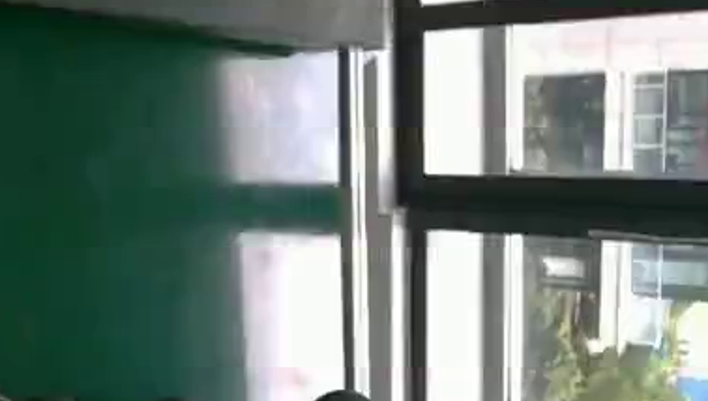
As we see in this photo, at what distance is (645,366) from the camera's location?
244.6cm

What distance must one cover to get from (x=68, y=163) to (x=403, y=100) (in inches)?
86.17

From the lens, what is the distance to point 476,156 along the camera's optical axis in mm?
2611

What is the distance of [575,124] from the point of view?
98.77 inches

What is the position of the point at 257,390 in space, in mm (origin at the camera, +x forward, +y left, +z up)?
(699, 84, -164)

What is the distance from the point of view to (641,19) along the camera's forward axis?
2.428m

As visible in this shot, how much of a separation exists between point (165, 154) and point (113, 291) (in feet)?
0.346

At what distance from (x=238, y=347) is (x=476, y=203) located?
6.364 ft

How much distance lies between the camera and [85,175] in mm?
485

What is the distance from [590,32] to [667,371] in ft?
3.159

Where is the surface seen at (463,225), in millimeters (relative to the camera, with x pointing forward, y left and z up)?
(2571, -314, -76)

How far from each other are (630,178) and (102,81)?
212.3 cm

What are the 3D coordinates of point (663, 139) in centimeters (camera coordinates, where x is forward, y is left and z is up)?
(242.8, -82.4, 16.8)

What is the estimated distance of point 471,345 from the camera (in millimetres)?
2619

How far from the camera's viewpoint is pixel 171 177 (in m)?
0.569

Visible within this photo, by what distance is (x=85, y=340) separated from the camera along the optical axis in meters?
0.493

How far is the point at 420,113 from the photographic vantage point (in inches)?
102.82

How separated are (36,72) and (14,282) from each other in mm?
121
